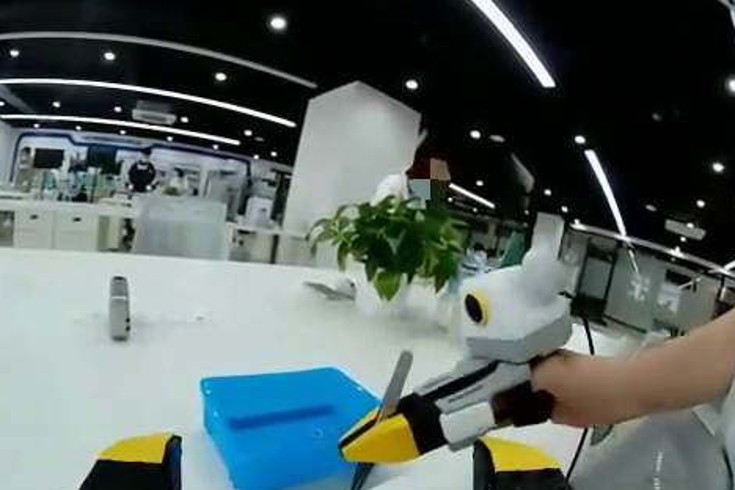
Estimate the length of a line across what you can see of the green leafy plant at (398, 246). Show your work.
Physical size ≈ 32.9 cm
Edge pixels: (337, 256), (462, 236)
Size in pixels = √((462 − 337)² + (256 − 236)²) = 127 px
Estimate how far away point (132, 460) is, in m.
0.075
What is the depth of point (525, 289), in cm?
19.6
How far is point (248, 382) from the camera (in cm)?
32.0
